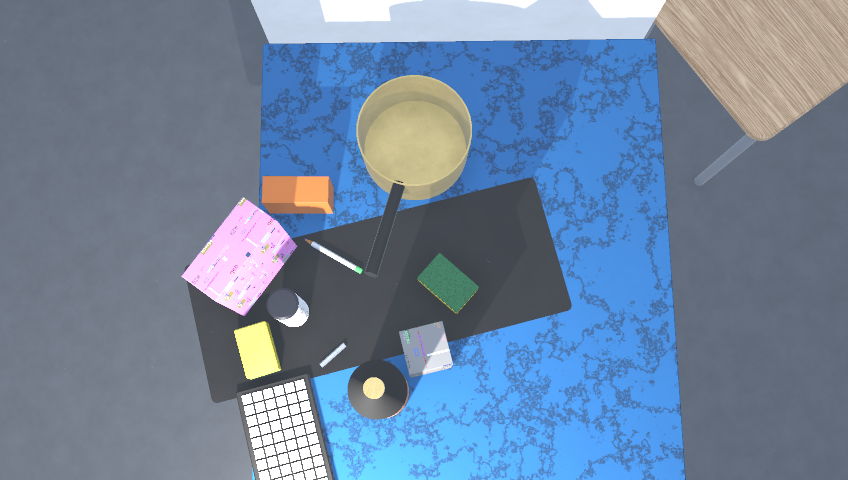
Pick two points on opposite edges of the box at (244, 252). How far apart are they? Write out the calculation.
True size ≈ 15.4 cm
Edges: (211, 297), (271, 217)
Size in the image = √((271 − 211)² + (297 − 217)²) = 100 px
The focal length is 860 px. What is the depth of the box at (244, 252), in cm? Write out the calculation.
Distance from the camera = focal length × true size ÷ size in the image = 860 × 15.4 ÷ 100 = 132.4 cm
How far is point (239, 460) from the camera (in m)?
2.323
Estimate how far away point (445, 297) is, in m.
1.519
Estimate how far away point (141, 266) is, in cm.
242.7
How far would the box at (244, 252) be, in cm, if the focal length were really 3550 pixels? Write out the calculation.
Distance from the camera = focal length × true size ÷ size in the image = 3550 × 15.4 ÷ 100 = 546.7 cm
